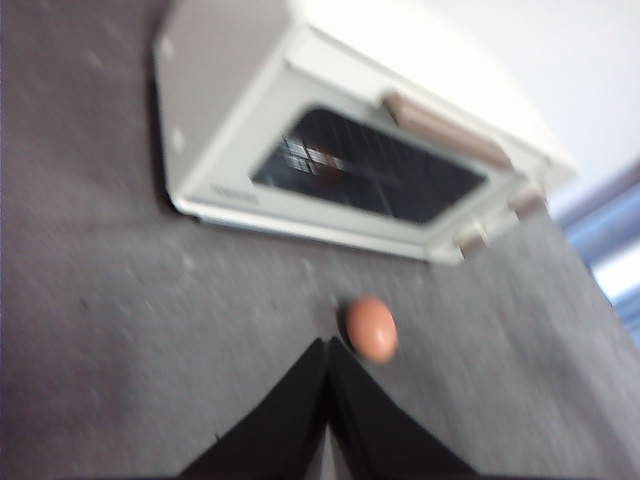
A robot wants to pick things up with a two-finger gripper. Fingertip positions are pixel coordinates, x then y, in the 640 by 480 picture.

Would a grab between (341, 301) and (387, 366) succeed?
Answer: Yes

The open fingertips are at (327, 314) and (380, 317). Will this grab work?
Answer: Yes

